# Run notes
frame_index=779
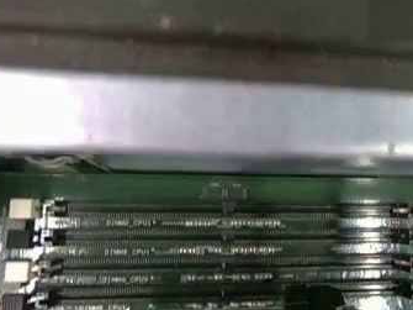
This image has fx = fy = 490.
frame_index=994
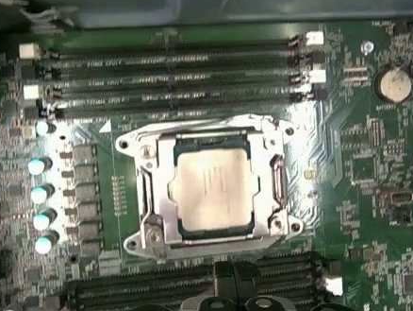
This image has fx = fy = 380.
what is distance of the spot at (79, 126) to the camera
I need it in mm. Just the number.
202
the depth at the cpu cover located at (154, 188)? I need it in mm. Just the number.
204
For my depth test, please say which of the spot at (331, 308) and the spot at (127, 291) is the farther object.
spot at (127, 291)
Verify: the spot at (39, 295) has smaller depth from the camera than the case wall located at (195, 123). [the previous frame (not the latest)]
No.
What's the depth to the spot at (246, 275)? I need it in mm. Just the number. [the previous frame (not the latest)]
190
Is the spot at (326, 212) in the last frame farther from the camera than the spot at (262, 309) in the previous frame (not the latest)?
Yes.
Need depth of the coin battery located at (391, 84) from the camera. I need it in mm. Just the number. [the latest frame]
216
